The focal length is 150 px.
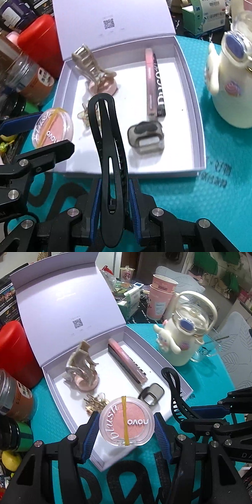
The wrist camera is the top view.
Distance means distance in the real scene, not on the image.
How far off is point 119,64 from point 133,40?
6.5 centimetres

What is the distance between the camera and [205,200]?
0.176 meters

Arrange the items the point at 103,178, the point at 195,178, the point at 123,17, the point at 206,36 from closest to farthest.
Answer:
the point at 103,178 < the point at 195,178 < the point at 123,17 < the point at 206,36

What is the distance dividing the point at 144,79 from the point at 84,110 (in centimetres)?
12.7

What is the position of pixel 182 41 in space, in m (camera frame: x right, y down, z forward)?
(0.124, -0.185, 0.282)

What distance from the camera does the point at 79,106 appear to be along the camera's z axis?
11.57 inches

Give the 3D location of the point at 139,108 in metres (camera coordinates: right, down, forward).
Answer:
(0.022, -0.029, 0.255)

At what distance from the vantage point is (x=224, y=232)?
14.8cm

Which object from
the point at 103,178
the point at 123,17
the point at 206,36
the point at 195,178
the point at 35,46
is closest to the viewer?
the point at 103,178

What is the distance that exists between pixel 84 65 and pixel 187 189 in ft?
0.752

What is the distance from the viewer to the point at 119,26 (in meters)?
0.237

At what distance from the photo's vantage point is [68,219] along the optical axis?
6.5cm

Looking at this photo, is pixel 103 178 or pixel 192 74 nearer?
pixel 103 178

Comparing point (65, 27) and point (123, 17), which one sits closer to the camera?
point (123, 17)

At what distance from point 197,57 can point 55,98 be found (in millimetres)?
278

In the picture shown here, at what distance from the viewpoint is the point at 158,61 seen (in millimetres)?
281

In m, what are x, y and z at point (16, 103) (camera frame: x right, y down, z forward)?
(-0.235, -0.054, 0.270)

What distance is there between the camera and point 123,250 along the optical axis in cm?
17.6

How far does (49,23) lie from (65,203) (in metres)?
0.359

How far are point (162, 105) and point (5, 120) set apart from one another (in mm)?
201

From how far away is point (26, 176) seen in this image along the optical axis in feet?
0.276

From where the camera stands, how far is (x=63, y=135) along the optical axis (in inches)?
5.10
